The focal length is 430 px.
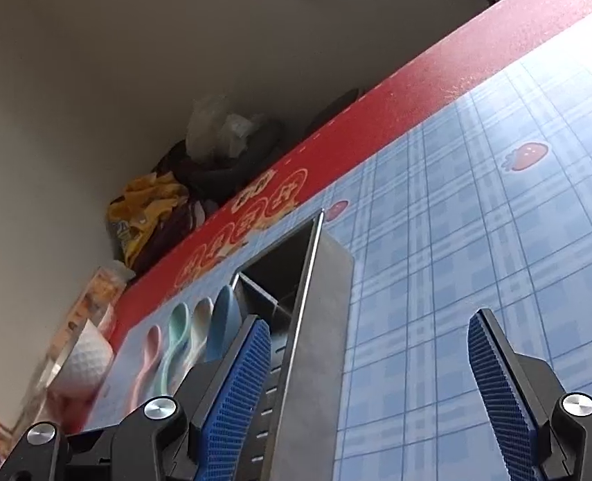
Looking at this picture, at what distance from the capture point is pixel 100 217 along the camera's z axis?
4.048 feet

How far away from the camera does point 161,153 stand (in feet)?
5.014

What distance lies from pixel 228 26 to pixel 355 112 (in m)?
0.902

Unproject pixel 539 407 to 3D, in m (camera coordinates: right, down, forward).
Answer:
(0.047, 0.034, 0.070)

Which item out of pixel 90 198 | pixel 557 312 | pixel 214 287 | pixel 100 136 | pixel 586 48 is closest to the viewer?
pixel 557 312

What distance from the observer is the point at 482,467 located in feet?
0.412

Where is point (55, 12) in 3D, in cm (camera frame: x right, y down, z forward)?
(-96.7, -83.8, 128.4)

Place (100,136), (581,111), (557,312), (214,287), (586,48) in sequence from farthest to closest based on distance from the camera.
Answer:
(100,136) > (214,287) > (586,48) > (581,111) > (557,312)

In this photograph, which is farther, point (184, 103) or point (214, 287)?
point (184, 103)

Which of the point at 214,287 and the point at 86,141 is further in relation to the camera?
the point at 86,141

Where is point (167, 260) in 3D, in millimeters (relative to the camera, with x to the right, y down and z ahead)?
(-251, 39, 810)

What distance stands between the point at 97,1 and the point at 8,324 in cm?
109.5

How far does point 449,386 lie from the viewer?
0.532 feet

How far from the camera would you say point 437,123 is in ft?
1.089

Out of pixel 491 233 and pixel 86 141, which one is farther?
pixel 86 141

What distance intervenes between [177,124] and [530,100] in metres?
1.404

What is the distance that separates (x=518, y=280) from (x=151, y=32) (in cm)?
145.4

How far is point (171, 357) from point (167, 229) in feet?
2.245

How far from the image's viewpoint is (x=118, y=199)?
1.248 meters

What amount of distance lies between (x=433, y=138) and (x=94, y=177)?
1230 mm

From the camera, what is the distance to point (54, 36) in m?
1.340

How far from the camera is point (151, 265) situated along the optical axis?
1019mm

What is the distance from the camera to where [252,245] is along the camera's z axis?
481mm
